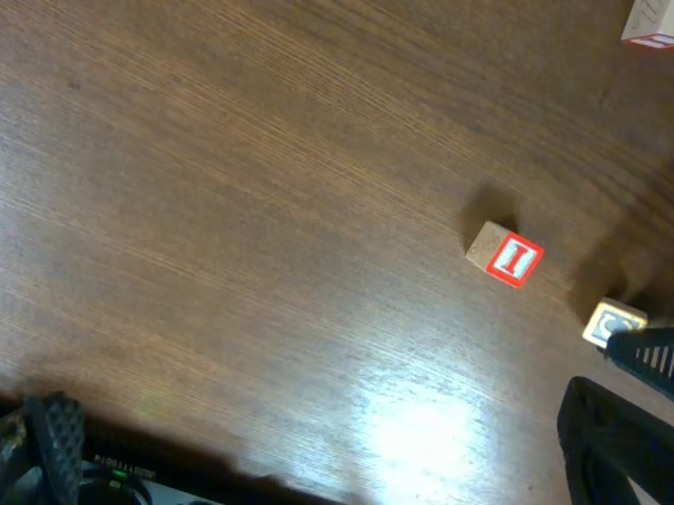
direct distance the surface at x=72, y=365–the surface at x=236, y=25: 25.2 cm
the surface at x=523, y=32 range from camera: 28.9 cm
depth gap the surface at x=489, y=76 vs the surface at x=65, y=35: 4.7 cm
